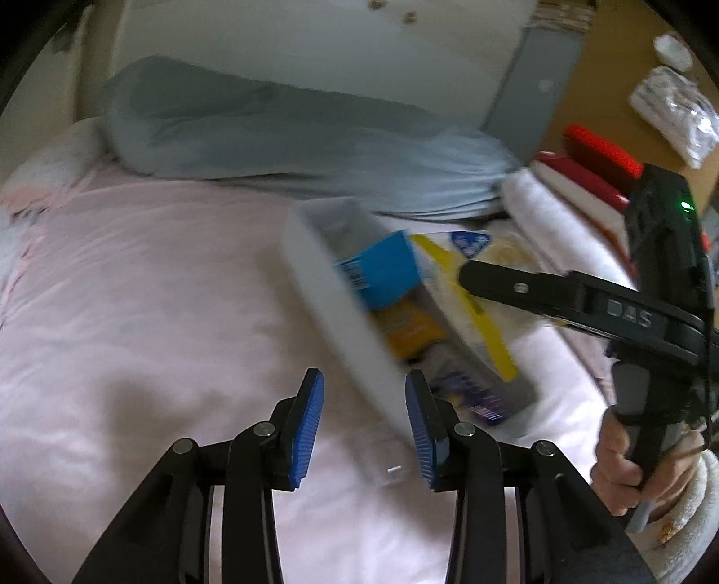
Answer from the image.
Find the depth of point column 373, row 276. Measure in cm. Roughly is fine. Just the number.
28

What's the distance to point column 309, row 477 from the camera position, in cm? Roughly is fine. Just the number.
22

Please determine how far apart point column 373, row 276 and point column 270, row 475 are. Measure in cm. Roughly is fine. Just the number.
23

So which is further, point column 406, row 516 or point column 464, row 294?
point column 406, row 516

